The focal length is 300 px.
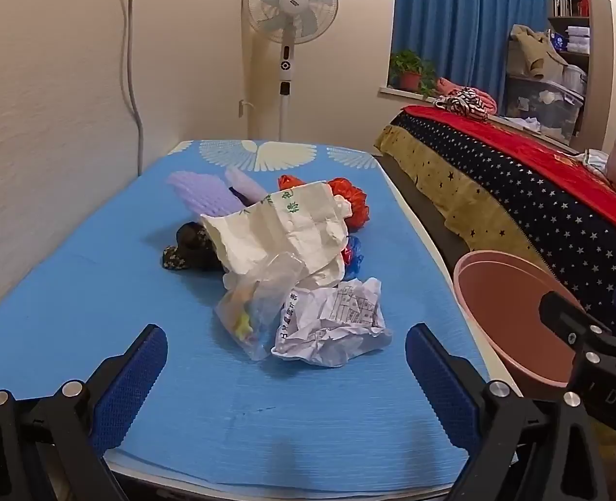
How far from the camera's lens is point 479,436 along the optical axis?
5.6 cm

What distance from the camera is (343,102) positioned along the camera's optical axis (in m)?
1.580

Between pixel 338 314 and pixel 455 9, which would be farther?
pixel 455 9

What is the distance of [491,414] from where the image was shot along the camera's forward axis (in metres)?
0.060

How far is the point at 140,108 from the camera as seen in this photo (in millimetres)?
438

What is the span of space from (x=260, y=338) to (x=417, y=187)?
854mm

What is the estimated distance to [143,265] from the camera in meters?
0.282

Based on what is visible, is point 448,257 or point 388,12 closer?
point 448,257

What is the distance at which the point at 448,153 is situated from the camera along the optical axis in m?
0.746

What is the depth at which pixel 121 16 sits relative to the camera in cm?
28.8

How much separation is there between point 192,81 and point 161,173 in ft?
1.161

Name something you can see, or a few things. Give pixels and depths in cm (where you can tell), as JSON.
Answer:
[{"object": "crumpled white paper ball", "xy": [331, 324], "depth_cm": 20.8}, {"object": "pink bin", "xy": [511, 309], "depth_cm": 40.6}, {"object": "clear plastic bag", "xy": [253, 309]}, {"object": "blue table", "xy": [92, 314], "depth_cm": 21.3}, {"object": "cream paper bag", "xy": [282, 226], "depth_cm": 27.0}]

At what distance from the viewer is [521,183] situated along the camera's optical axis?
45.7 cm

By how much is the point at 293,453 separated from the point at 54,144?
0.397 m

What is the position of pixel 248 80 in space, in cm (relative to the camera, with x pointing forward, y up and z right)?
(141.7, 92.4, -31.3)

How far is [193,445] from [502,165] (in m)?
0.672

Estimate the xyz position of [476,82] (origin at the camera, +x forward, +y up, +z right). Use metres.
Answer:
(1.982, 1.416, 1.484)

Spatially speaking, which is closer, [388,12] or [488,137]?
[488,137]
